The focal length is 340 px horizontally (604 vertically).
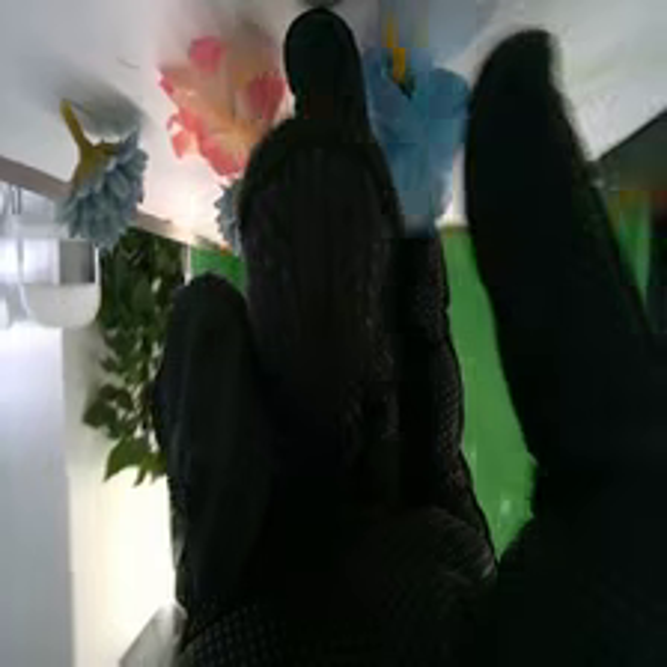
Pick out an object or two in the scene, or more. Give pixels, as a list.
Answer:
- pink flower (212,96)

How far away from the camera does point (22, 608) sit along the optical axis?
2265 millimetres

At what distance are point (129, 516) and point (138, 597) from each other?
42.2cm

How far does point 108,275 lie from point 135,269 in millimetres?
179

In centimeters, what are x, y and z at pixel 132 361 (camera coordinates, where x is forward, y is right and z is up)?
(256.8, -156.9, -13.4)

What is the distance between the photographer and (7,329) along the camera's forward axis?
2238 millimetres

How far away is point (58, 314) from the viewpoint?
216.7cm

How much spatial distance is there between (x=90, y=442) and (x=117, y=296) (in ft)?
2.05

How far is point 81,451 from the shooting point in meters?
2.36

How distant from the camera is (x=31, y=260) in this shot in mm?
2157

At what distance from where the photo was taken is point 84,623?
7.733 ft

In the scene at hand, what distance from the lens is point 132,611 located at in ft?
9.03

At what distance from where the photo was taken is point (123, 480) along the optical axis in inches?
105.78

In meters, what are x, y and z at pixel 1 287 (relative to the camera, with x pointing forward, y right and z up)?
(2.126, -2.132, 0.156)

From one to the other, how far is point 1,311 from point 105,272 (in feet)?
1.89
